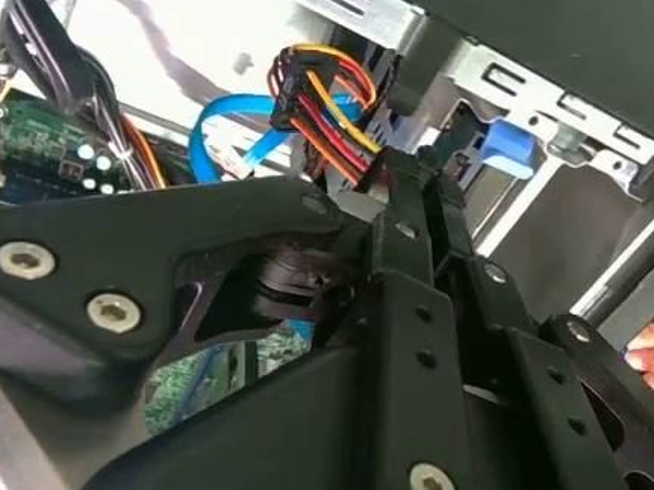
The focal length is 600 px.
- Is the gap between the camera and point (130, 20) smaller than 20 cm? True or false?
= False.
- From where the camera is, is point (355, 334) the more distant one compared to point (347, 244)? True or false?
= False.
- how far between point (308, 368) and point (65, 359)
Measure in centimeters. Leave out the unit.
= 3.0
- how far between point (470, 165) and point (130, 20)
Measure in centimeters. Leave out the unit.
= 20.0
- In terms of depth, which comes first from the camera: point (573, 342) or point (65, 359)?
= point (65, 359)
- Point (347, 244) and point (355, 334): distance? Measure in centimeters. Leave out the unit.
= 2.7
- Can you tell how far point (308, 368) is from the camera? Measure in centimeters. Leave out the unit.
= 8.1
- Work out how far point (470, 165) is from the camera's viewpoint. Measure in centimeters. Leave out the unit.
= 18.6
